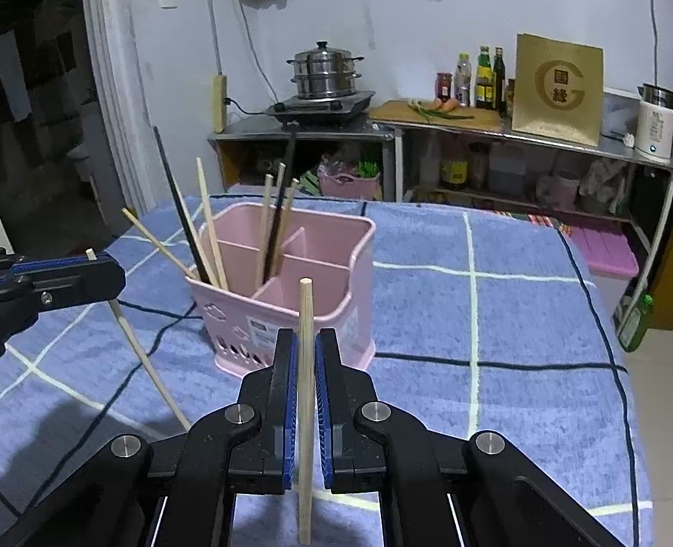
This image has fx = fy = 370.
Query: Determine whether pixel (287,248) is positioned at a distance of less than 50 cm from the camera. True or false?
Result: true
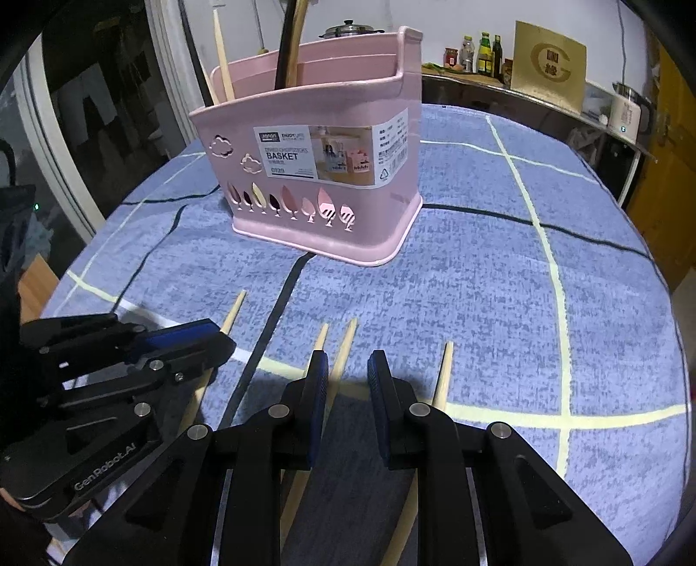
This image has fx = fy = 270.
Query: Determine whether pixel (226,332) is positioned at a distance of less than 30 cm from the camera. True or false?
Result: true
